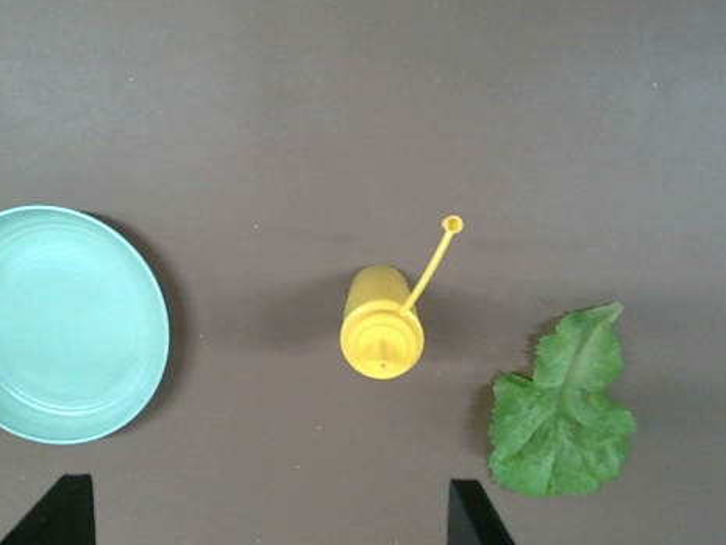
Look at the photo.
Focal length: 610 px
[request] left or right to line up w/ the leaf at [556, 433]? Answer in a sentence.
[reply] Pretty sure it's right.
[request] How far is it, along the gripper's heading, from the fingertips to the leaf at [556, 433] in cm? Tell me briefly.
[reply] Around 30.6cm to go.
